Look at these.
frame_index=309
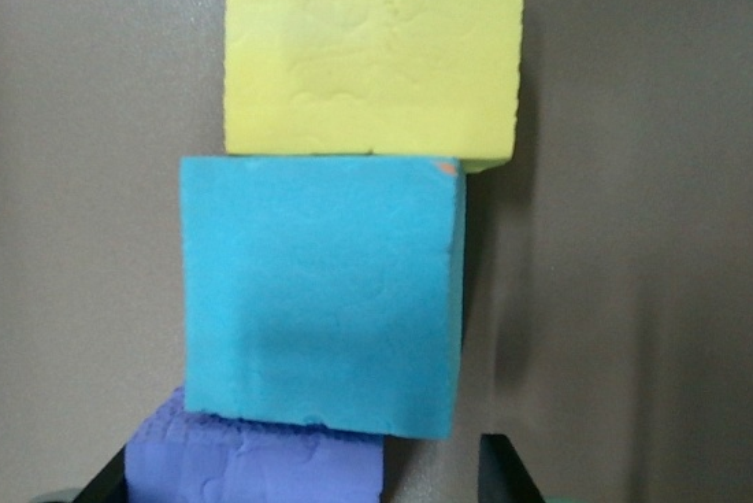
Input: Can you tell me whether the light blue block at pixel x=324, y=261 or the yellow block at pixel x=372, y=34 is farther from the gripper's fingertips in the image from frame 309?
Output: yellow block
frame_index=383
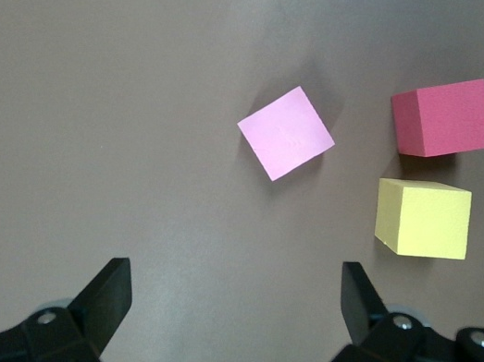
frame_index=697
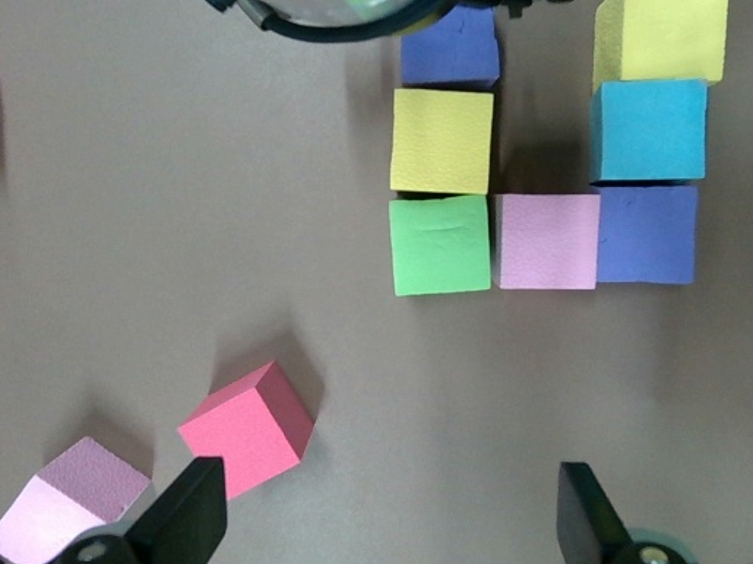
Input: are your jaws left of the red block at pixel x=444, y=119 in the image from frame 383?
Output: yes
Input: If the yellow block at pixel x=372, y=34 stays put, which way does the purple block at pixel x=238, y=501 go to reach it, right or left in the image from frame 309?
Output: right
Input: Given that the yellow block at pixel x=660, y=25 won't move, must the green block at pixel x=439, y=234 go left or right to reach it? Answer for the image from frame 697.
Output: right
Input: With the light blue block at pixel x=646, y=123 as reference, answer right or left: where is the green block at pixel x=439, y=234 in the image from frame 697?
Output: left
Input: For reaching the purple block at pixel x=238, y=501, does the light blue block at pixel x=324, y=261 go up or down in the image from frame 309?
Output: down
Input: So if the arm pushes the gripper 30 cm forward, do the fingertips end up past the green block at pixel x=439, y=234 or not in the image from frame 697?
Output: yes
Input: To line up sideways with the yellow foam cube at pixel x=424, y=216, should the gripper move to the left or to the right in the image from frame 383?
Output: right
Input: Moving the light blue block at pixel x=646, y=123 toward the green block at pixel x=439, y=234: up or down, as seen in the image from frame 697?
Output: down
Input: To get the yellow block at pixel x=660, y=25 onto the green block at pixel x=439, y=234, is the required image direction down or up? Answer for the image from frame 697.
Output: down
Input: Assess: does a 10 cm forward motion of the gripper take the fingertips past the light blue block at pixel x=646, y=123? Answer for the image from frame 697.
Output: no
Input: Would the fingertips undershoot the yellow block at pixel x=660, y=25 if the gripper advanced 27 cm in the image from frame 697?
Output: no
